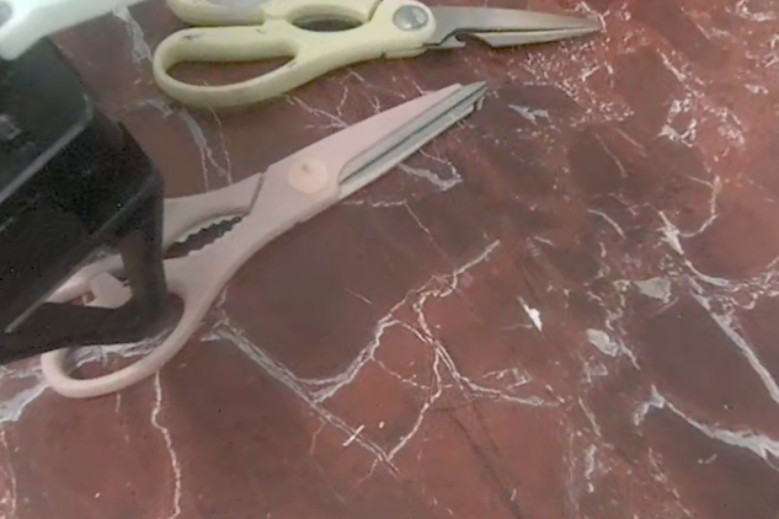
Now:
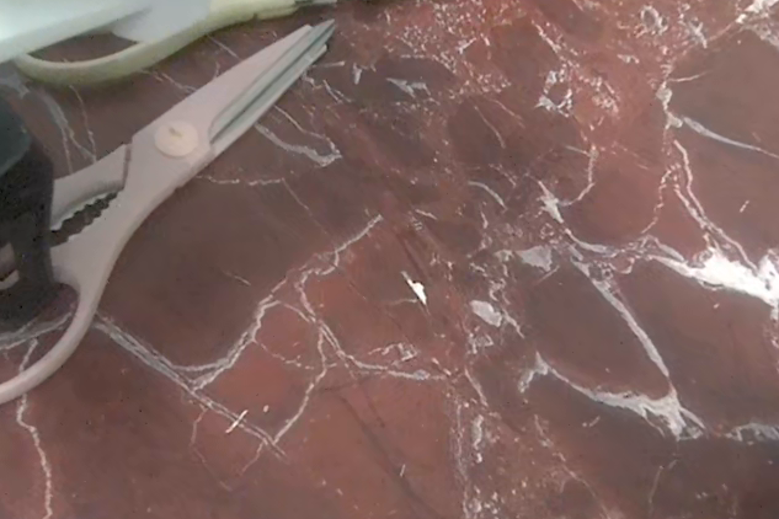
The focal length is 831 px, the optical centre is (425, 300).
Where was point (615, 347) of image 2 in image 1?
[736, 384]
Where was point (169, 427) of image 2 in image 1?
[290, 437]
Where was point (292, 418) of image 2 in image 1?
[406, 436]
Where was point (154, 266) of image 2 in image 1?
[280, 282]
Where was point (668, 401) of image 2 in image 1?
out of view
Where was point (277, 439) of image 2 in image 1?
[391, 455]
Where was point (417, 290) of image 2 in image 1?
[533, 316]
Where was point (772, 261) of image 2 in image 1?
out of view
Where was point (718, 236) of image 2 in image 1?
out of view
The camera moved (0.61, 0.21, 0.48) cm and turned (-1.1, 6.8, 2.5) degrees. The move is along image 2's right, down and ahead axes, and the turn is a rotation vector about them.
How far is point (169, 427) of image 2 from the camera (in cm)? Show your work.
In image 1: (290, 437)
Lens distortion: small, but non-square pixels can throw off triangulation
Estimated depth: about 27.1 cm
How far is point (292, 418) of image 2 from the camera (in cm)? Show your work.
In image 1: (406, 436)
Lens distortion: small, but non-square pixels can throw off triangulation
Estimated depth: about 27.8 cm
